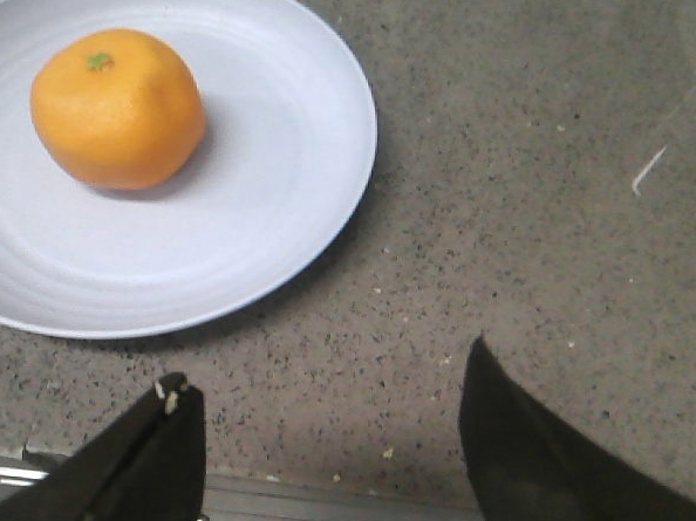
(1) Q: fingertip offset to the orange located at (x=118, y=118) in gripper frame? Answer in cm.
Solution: 8.6 centimetres to the left, 3.8 centimetres up and 14.5 centimetres forward to get there.
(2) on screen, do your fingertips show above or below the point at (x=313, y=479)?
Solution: The fingertips appear above the point at (x=313, y=479) in the photo.
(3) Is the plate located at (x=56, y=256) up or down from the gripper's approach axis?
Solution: In the gripper frame, the vertical direction toward the plate located at (x=56, y=256) is down.
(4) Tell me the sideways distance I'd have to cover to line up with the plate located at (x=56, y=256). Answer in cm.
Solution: 12.4 centimetres to the left, more or less.
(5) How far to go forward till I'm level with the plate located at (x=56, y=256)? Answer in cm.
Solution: 15.0 centimetres.
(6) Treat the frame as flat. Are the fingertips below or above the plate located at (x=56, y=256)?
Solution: In the frame, the fingertips are below the plate located at (x=56, y=256).
